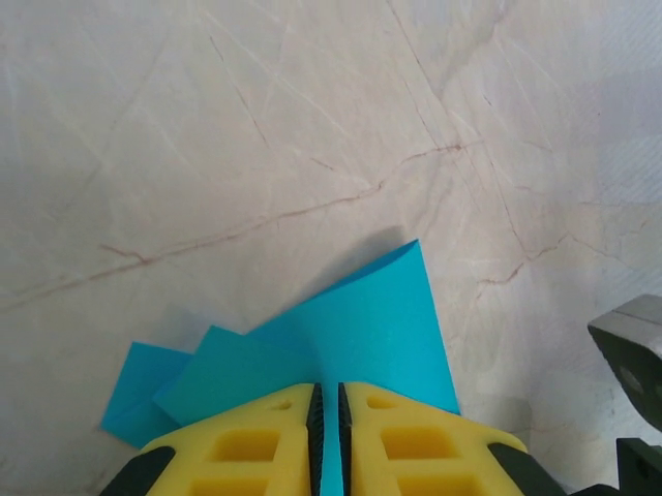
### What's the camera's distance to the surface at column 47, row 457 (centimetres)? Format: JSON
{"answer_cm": 6.5}

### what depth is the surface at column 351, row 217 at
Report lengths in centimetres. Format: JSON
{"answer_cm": 10.1}

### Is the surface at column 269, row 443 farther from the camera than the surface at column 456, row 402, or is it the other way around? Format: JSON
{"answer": "surface at column 456, row 402"}

